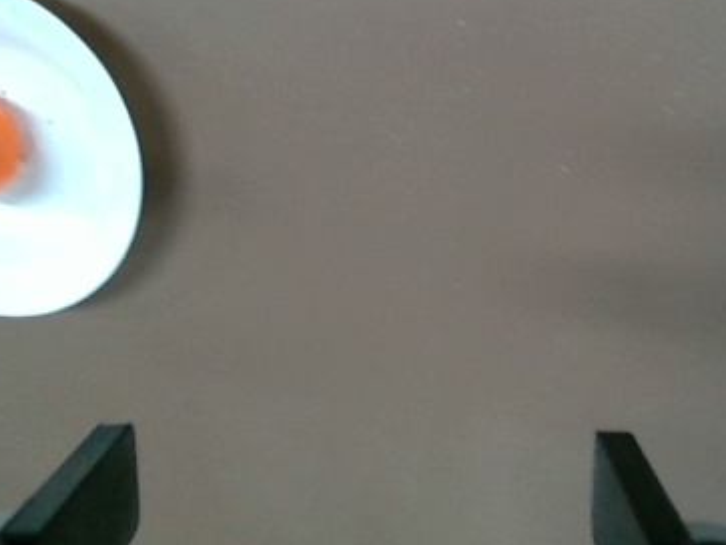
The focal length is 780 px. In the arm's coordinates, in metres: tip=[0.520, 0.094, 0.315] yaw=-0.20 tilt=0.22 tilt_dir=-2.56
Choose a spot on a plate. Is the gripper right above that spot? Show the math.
Plate: pixel (47, 253)
Where the gripper would land: (482, 121)
Offset right in the image: about -0.294 m
Offset up in the image: about -0.094 m
Image right, in the arm's axes = (cos(yaw), sin(yaw)) = (cos(-0.20), sin(-0.20)) = (0.980, -0.199)
Image up, in the arm's axes = (-sin(yaw), cos(yaw)) = (0.199, 0.980)
Move = offset right * image right + offset up * image up = -0.294 * (0.980, -0.199) + (-0.094) * (0.199, 0.980) = (-0.307, -0.034) m
Target = tip + move = (0.520, 0.094) + (-0.307, -0.034) = (0.213, 0.060) m
Length of the move = sqrt((-0.307)^2 + (-0.034)^2) = 0.309 m
Lined up (within 0.02 m)? 0.309 >= 0.02, so no
